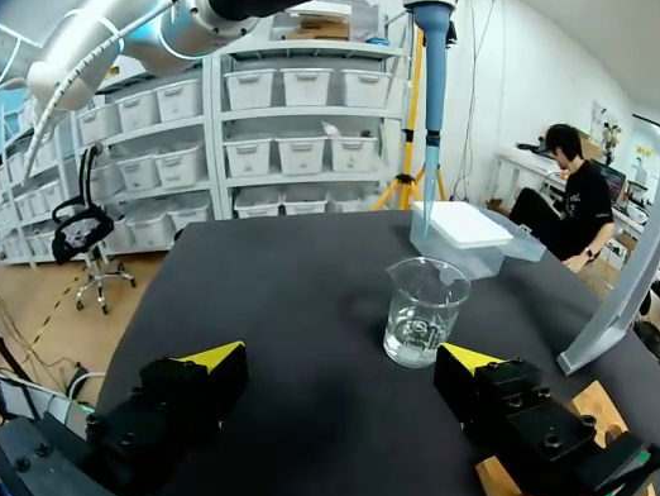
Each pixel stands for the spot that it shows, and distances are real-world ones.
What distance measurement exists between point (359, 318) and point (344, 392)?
0.091 meters

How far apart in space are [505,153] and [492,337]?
227.7 centimetres

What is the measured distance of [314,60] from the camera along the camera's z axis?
160.1 centimetres

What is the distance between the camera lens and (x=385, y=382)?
20.4 cm

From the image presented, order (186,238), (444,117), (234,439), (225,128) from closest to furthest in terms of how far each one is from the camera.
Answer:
(234,439) → (186,238) → (225,128) → (444,117)

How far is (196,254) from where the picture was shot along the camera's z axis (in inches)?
14.97

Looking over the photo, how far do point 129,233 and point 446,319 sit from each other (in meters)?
2.116

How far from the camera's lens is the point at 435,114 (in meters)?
0.133

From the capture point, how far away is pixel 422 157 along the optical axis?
2.088 meters

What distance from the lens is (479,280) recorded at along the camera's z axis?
0.325 m

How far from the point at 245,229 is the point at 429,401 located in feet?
1.271

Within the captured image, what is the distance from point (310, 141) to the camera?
143.7 centimetres

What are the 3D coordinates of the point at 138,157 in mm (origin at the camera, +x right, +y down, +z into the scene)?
(-1230, -578, 1312)

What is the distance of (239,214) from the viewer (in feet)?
5.442

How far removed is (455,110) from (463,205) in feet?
6.901

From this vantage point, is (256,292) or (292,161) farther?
(292,161)

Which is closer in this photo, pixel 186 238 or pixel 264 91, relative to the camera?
pixel 186 238

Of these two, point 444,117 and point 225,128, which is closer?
point 225,128

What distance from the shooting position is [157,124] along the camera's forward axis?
1.275m

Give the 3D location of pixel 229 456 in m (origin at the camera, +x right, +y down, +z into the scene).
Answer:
(-0.076, 0.151, 0.141)

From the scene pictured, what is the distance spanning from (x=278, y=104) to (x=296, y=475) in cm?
171.7

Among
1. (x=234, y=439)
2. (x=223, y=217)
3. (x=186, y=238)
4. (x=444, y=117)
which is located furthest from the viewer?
(x=444, y=117)

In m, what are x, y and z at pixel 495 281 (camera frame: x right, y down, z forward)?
(0.230, 0.046, 0.321)
